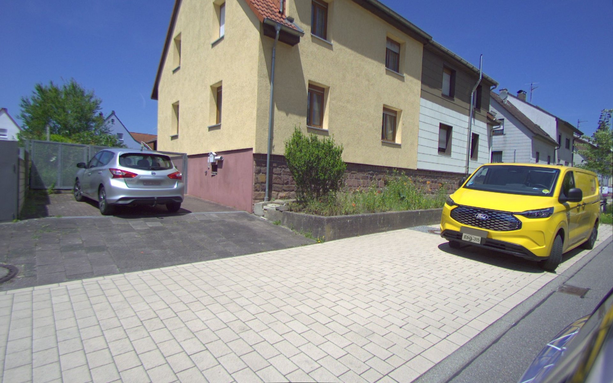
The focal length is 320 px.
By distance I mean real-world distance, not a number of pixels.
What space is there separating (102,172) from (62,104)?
21098 millimetres

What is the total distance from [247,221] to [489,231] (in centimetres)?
556

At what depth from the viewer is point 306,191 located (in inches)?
336

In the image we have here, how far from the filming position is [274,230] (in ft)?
25.0

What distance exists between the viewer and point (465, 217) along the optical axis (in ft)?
20.4

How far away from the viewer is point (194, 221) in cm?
752

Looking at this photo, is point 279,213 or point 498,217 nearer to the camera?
point 498,217

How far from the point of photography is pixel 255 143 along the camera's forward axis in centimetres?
895

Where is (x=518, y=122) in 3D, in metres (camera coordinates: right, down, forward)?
(18.60, -5.42, 27.21)

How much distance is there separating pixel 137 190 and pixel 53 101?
2215cm

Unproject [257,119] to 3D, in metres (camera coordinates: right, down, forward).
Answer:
(-1.25, -1.85, 8.92)

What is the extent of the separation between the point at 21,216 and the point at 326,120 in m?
8.29

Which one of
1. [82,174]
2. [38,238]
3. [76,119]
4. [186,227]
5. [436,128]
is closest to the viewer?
[38,238]

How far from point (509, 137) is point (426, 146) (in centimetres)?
1788

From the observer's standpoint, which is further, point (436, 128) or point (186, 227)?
point (436, 128)

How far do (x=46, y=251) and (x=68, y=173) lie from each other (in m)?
6.80

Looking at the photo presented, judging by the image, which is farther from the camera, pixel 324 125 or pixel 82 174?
pixel 324 125

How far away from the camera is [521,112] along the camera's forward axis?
101ft

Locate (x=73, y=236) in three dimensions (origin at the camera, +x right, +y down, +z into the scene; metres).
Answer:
(-4.00, 0.82, 5.54)

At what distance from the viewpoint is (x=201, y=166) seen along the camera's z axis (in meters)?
11.8

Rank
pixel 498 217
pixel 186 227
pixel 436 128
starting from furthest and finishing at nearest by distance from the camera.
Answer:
pixel 436 128 > pixel 186 227 > pixel 498 217

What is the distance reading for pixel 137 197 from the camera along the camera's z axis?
23.2ft

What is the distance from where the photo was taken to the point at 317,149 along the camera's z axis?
25.6ft
